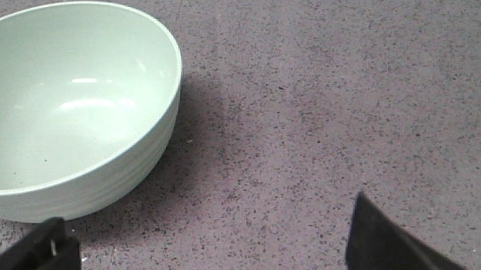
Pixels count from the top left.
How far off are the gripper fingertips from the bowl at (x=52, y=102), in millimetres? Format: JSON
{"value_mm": 317}
